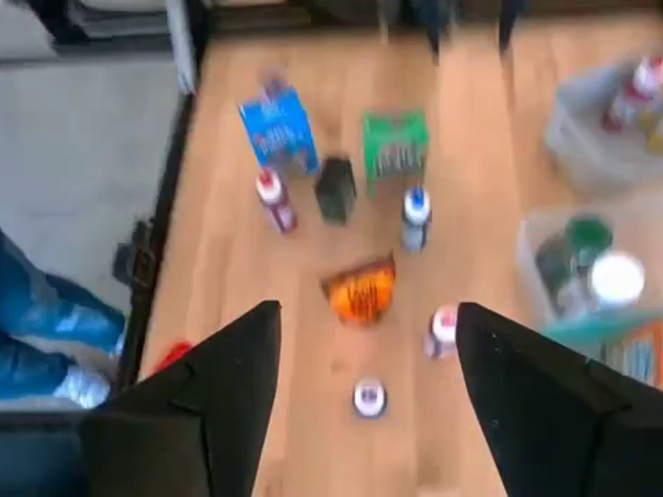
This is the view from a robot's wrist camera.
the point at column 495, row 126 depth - 63 cm
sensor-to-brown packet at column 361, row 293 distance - 48 cm
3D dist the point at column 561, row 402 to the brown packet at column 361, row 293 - 41 cm
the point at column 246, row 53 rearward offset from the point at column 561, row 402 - 67 cm
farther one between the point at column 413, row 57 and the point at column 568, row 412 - the point at column 413, row 57
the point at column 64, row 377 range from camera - 126 cm
